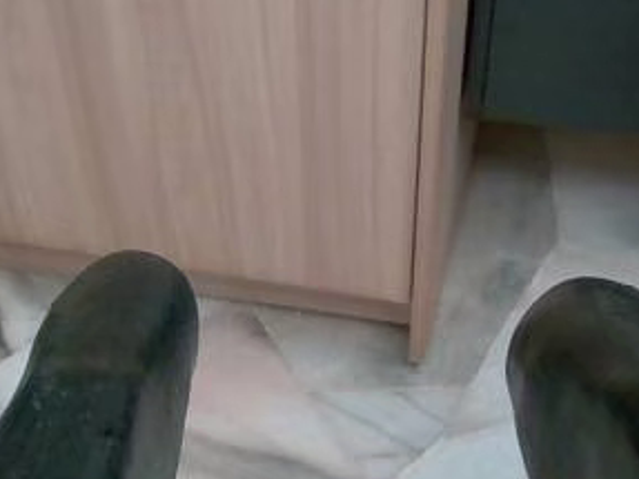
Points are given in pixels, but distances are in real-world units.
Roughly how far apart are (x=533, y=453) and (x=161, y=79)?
0.746 meters

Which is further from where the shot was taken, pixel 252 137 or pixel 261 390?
pixel 261 390

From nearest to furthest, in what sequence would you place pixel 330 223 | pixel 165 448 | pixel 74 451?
1. pixel 74 451
2. pixel 165 448
3. pixel 330 223

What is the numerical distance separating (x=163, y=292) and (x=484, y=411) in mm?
841

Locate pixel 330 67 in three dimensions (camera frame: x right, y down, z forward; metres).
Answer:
(0.008, -0.145, 0.761)

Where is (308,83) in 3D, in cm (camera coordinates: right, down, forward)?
(-1.1, -13.4, 77.5)

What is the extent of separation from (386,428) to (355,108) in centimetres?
32.2

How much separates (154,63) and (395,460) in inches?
17.09

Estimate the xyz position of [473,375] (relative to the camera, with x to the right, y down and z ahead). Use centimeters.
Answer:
(16.0, 14.2, 93.8)

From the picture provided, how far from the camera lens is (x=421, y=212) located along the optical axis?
2.717 ft

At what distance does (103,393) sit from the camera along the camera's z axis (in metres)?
0.071

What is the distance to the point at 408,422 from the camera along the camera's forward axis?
0.890 m

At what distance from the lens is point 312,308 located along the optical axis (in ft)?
3.220

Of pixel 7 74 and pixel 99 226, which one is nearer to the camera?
pixel 7 74

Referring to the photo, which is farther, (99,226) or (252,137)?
(99,226)

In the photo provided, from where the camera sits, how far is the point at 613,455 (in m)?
0.079

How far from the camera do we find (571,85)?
35.02 inches

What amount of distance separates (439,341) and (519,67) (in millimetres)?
300

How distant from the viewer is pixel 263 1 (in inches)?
29.05

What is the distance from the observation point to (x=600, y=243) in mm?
1096

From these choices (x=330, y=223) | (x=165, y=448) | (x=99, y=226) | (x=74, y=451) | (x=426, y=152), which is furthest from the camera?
(x=99, y=226)

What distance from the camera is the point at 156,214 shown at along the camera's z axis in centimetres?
91.5

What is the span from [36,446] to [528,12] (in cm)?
85.1
